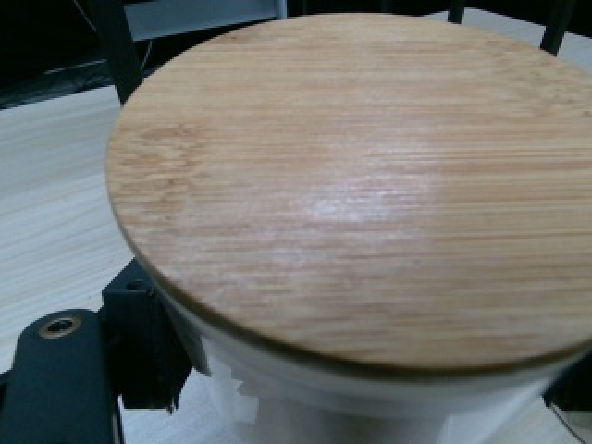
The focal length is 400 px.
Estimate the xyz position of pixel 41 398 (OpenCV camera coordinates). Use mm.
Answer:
(-34, 24, 55)

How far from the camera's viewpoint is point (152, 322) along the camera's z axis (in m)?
0.074

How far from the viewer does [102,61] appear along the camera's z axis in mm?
2082

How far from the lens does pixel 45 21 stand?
1836mm

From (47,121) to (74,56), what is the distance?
1.964 meters

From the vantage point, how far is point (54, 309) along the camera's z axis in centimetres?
21.9

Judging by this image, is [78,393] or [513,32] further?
[513,32]

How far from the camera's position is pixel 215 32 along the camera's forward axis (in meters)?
2.162

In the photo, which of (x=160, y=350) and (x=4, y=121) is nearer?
(x=160, y=350)

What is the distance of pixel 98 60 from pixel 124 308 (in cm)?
237.4

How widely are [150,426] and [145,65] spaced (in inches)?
86.21

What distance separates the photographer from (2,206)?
11.49 inches

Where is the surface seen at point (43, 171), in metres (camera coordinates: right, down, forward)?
(-0.199, -0.040, 0.324)

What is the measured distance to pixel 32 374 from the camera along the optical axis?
2.33 inches

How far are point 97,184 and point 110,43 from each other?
0.531 ft

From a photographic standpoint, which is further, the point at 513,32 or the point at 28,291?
the point at 513,32

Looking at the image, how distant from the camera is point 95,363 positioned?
0.061 meters

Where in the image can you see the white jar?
[363,407]
